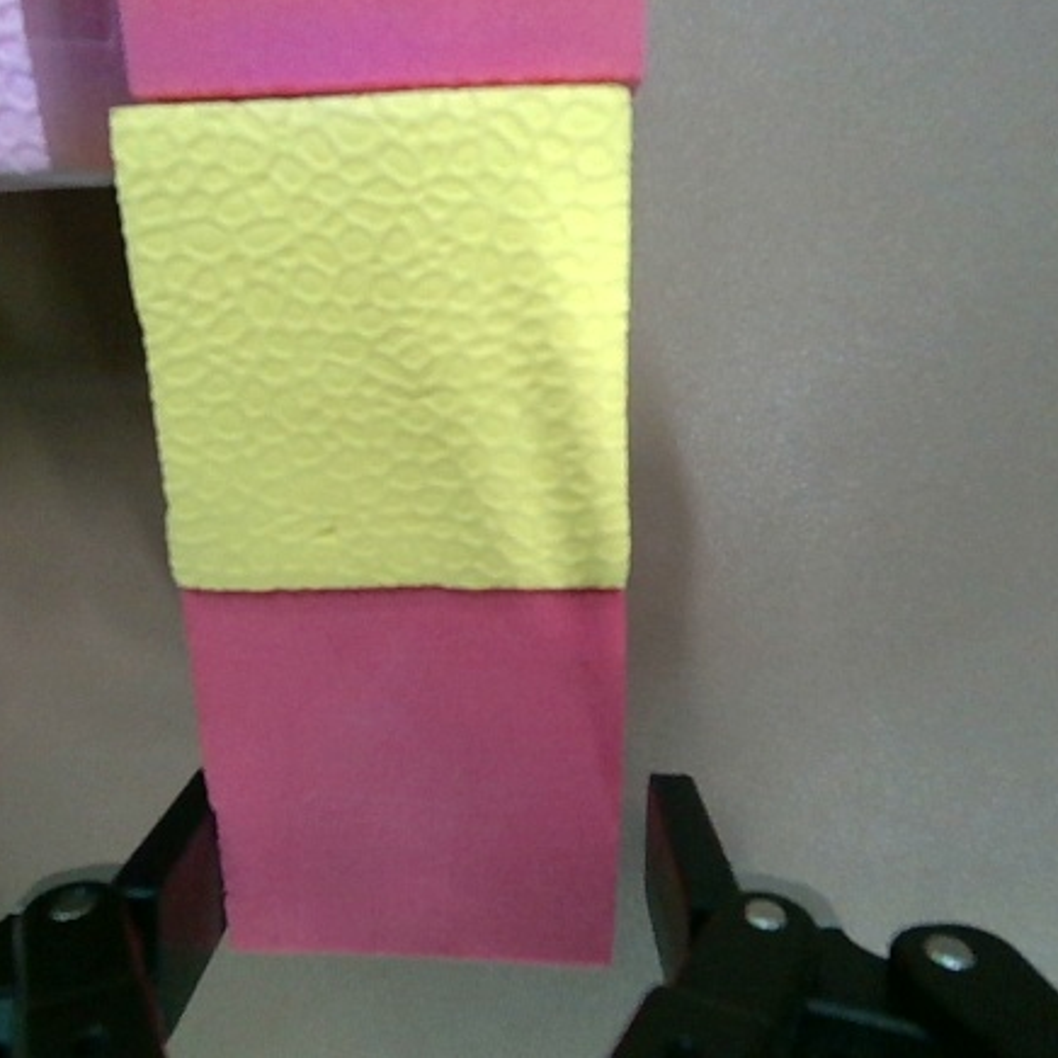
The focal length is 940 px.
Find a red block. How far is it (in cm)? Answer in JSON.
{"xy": [413, 770], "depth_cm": 13.2}
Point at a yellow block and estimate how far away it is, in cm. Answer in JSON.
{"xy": [379, 340], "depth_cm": 11.3}
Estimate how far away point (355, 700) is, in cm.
12.9
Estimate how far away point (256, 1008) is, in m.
0.216
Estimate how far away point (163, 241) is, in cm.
11.1
